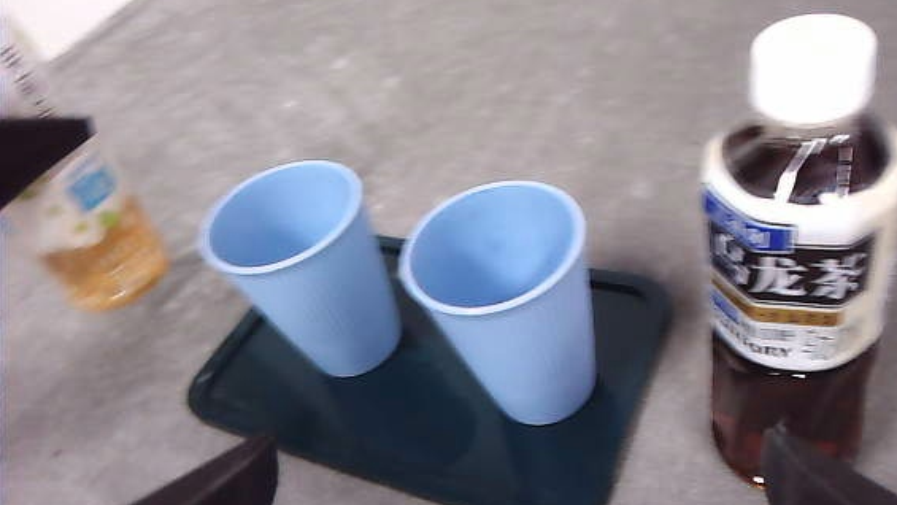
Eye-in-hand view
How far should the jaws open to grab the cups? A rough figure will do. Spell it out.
Eight centimetres
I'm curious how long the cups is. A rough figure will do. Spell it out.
Twelve centimetres
